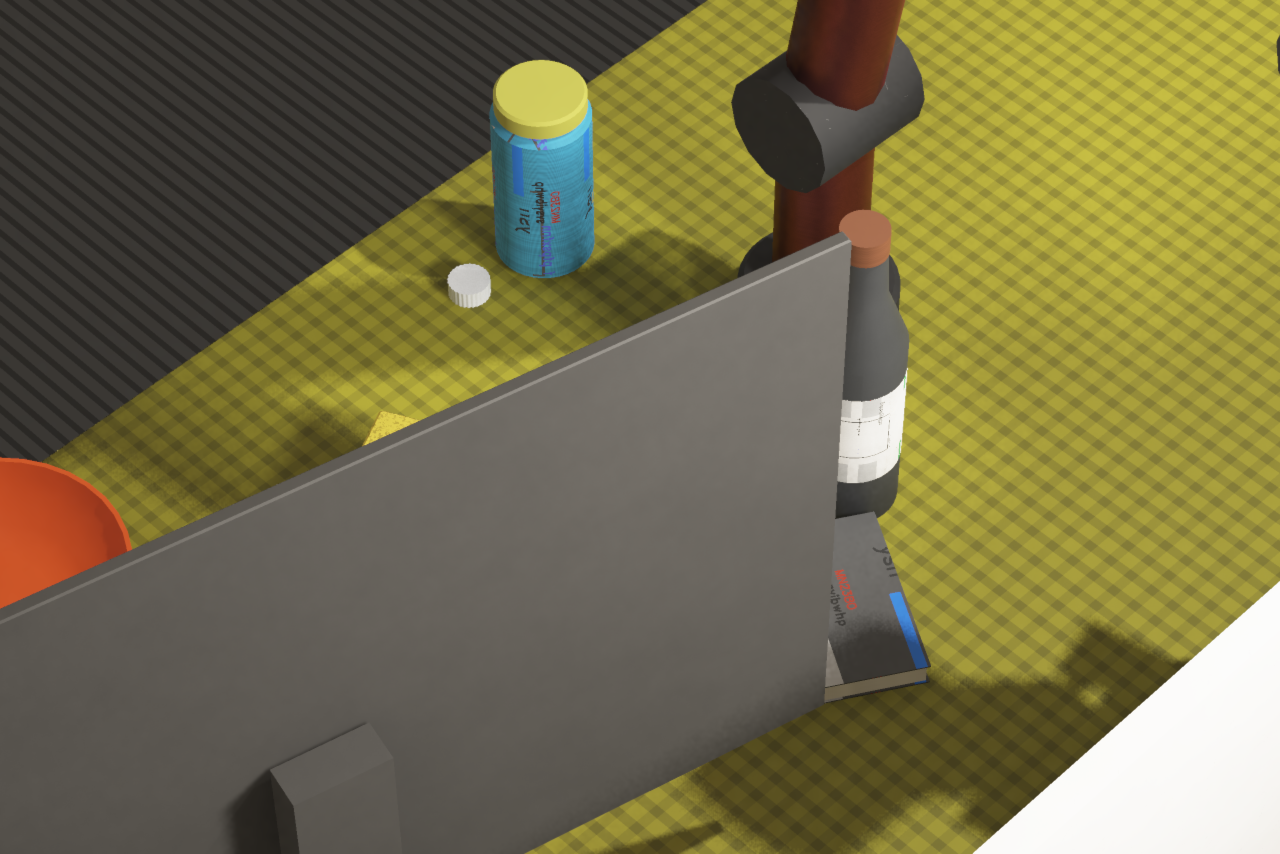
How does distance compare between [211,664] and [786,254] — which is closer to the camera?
[211,664]

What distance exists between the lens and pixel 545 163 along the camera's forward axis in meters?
2.299

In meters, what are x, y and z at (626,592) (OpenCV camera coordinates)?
(-0.007, 0.084, 1.859)

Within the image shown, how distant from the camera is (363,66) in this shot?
3853 mm

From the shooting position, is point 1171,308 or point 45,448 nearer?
point 1171,308

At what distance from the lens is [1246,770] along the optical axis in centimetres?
195.9

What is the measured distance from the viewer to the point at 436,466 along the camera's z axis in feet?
5.584

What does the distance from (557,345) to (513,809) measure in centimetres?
48.0

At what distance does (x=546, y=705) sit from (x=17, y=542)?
1.595ft

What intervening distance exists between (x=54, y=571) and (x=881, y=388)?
51.2 centimetres

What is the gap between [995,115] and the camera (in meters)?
2.483

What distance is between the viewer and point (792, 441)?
6.060ft

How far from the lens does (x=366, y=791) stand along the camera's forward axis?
5.922ft

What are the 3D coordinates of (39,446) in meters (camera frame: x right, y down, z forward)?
(-0.574, 0.019, 3.515)

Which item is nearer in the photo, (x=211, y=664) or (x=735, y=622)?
(x=211, y=664)

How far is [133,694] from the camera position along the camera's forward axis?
5.564 feet

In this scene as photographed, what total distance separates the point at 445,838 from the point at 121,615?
330mm
